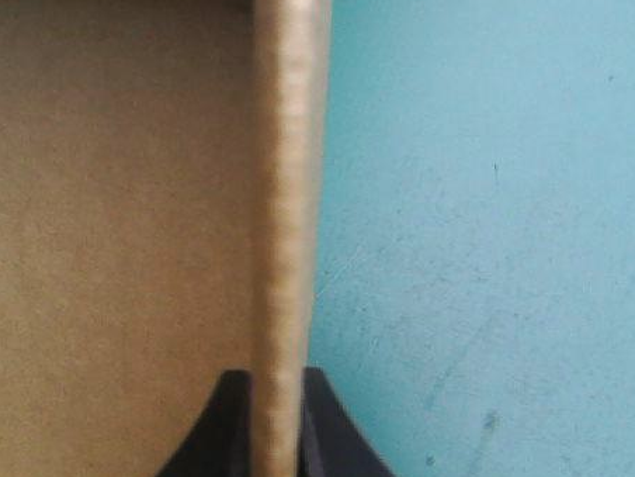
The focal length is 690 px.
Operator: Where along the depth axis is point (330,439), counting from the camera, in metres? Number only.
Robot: 0.096
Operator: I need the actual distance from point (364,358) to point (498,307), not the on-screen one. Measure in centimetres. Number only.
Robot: 7.9
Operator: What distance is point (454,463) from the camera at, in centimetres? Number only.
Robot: 37.1
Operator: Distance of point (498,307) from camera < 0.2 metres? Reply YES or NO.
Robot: NO
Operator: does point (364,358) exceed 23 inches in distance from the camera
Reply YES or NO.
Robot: NO
